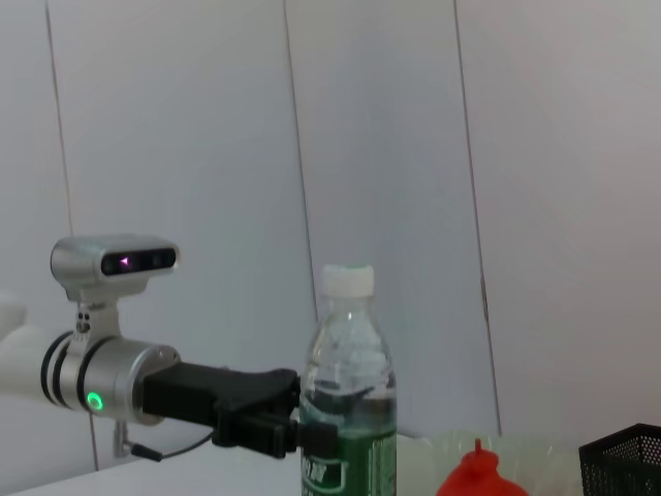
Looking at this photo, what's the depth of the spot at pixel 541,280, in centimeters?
Maybe 64 centimeters.
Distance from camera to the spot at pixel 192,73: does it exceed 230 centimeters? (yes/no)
No.
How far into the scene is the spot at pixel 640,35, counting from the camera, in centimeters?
That's 53 centimeters.
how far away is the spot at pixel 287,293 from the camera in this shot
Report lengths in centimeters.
The spot at pixel 287,293 sits about 102 centimeters away.
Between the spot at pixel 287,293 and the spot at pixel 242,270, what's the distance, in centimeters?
Looks like 9 centimeters.
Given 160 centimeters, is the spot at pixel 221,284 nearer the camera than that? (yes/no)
Yes.
